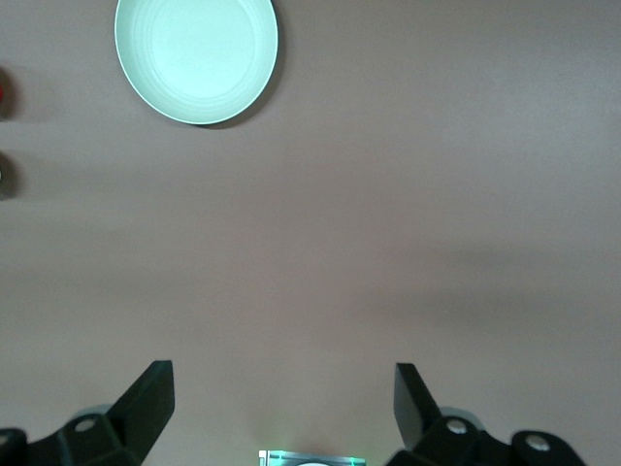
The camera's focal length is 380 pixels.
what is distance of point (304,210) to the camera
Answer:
Approximately 576 millimetres.
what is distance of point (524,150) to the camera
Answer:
Approximately 541 millimetres.
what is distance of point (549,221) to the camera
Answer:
Approximately 559 millimetres.
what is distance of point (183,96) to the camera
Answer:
Approximately 547 millimetres.
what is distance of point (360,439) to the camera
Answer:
Approximately 653 millimetres.
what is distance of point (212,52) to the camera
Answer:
Approximately 534 millimetres.
